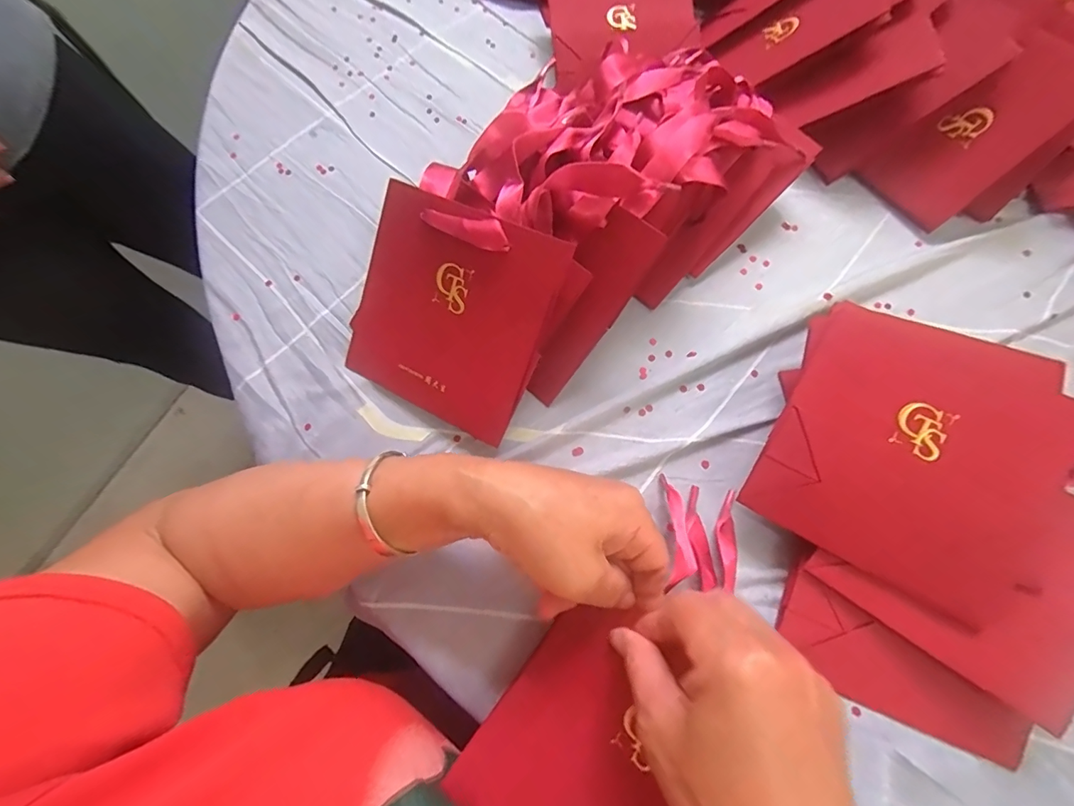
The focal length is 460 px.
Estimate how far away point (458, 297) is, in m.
0.300
